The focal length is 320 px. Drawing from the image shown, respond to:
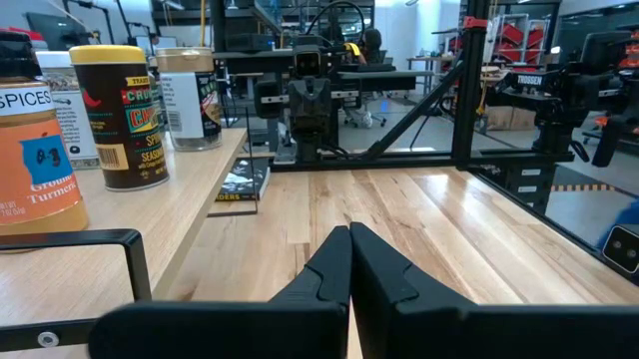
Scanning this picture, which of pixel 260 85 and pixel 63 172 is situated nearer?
pixel 63 172

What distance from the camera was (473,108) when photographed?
0.789m

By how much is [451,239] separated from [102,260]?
1.300 feet

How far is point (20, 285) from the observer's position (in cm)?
13.6

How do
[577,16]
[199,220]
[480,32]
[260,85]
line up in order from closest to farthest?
[199,220] → [260,85] → [480,32] → [577,16]

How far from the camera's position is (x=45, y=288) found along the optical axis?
13.5 cm

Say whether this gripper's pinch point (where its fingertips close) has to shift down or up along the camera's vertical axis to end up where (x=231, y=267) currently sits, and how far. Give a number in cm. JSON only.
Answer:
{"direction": "down", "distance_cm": 8.0}

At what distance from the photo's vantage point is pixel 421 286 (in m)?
0.064

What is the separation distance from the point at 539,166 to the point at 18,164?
40.65 inches

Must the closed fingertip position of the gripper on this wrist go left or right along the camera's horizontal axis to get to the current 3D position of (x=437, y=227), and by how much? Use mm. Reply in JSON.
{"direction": "right", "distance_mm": 157}

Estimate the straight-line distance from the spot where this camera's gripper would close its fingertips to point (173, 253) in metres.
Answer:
0.112

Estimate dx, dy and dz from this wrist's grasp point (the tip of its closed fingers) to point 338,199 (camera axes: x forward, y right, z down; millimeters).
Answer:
(463, 20, 11)

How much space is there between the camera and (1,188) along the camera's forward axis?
0.528ft

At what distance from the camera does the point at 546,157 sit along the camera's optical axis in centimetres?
86.5

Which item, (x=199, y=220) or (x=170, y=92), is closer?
(x=199, y=220)

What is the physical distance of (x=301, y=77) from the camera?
1.871 feet

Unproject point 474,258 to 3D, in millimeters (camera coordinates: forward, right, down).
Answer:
(392, 186, 92)

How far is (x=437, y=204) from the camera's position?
0.547 m

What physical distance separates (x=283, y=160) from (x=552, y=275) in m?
0.549

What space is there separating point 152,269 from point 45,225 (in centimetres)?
7.4

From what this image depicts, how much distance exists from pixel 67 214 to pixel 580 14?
5719mm

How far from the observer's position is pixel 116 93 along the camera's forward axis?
23.2 cm

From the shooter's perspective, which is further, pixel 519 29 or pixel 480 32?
pixel 519 29

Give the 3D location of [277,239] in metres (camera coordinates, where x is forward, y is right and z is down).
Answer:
(0.435, -0.060, 0.076)

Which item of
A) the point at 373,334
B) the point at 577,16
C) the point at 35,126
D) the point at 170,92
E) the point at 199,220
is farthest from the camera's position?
the point at 577,16

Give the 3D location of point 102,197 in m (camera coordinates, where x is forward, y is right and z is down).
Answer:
(0.248, -0.170, 0.012)

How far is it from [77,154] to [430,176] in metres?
0.623
